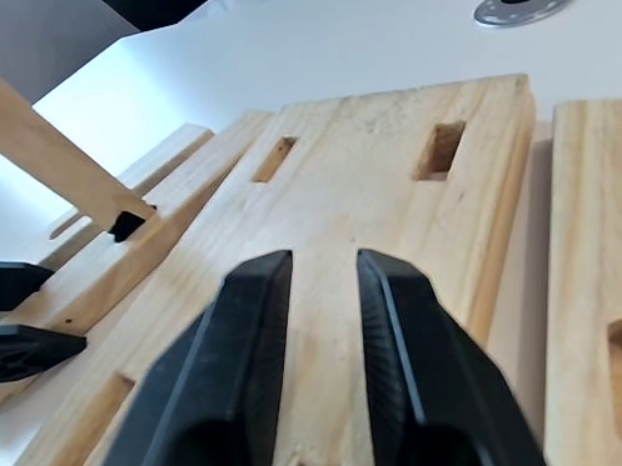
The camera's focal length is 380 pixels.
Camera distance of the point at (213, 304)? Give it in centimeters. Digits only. 7.4
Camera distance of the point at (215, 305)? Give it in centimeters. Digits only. 7.3
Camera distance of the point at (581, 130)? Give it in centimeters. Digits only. 13.4
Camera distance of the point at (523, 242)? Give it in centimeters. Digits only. 13.5
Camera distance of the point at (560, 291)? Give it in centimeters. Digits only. 10.1
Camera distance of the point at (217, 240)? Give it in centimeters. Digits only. 16.8
